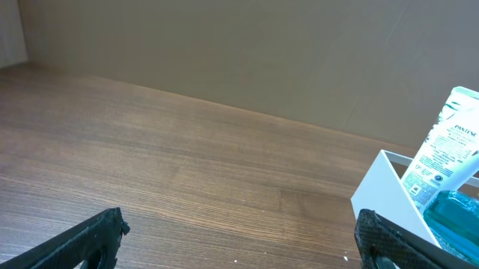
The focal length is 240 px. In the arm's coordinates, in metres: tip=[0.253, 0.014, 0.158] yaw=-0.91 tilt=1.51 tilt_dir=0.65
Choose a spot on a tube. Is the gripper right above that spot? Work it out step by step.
Tube: at (444, 164)
Where the gripper would land: below the picture
Error right in the picture ≈ 0.268 m
Error up in the picture ≈ 0.173 m
Picture right, in the arm's axes = (cos(yaw), sin(yaw)) = (cos(-0.91), sin(-0.91)) = (0.614, -0.790)
Picture up, in the arm's axes = (-sin(yaw), cos(yaw)) = (0.790, 0.614)
Move = error right × picture right + error up × picture up = 0.268 × (0.614, -0.790) + 0.173 × (0.790, 0.614) = (0.301, -0.105) m
New position = tip + move = (0.253, 0.014) + (0.301, -0.105) = (0.554, -0.091) m
Distance to move = √(0.301² + (-0.105)²) = 0.319 m
Lined up (within 0.02 m)? 0.319 ≥ 0.02, so no
